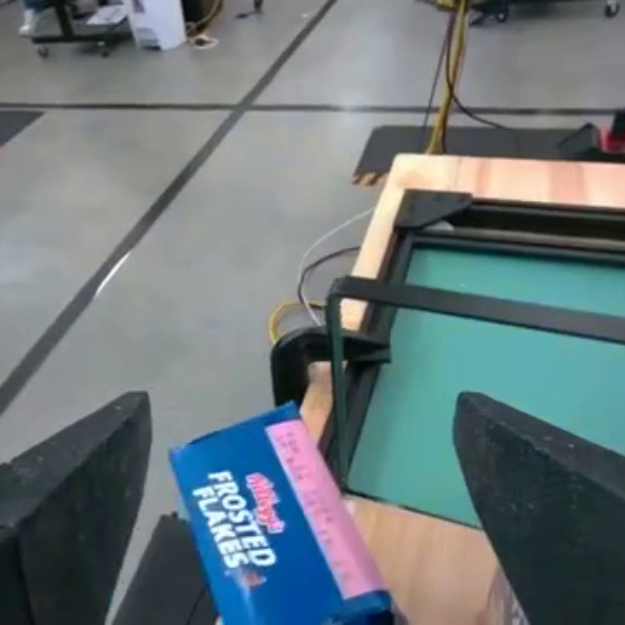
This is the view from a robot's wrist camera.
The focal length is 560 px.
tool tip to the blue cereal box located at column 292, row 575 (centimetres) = 4.9
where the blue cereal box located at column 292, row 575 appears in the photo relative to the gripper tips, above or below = below
